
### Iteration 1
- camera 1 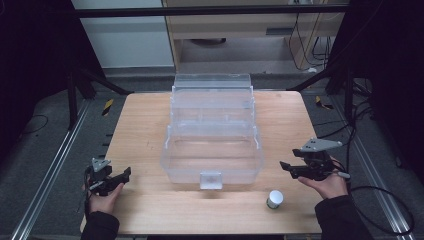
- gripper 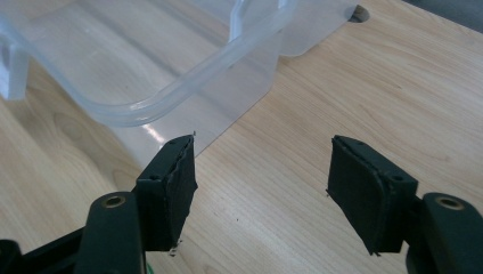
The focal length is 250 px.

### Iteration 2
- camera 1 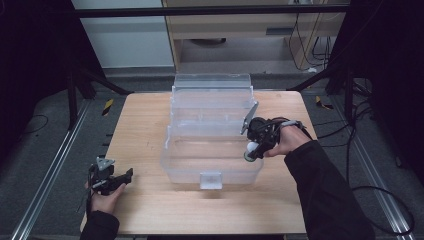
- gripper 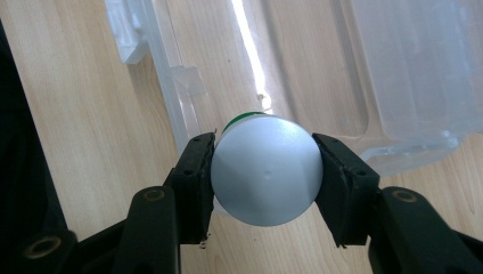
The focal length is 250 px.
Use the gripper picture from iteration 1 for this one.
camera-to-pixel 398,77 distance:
300 mm
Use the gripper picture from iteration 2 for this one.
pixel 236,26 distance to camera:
248 mm
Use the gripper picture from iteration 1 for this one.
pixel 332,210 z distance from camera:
211 mm
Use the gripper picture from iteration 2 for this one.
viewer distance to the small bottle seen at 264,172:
87 mm
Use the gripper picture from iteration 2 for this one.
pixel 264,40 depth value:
251 mm
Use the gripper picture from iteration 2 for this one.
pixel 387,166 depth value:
163 mm
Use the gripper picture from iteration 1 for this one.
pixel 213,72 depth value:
163 mm
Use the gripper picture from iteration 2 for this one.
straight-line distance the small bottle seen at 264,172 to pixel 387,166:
117 mm
